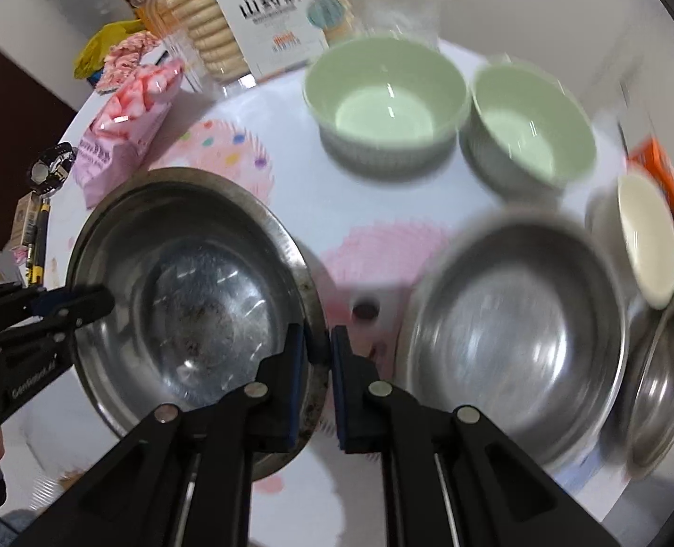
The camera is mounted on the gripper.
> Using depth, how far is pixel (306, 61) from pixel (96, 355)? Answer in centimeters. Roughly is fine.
Approx. 32 cm.
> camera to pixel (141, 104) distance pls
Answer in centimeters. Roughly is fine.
Approx. 18 cm.
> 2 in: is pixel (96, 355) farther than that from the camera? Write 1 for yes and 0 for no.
1
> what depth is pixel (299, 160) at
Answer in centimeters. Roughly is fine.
Approx. 23 cm.
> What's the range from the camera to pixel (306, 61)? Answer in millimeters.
Approx. 238 mm.
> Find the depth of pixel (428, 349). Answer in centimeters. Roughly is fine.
Approx. 19 cm.
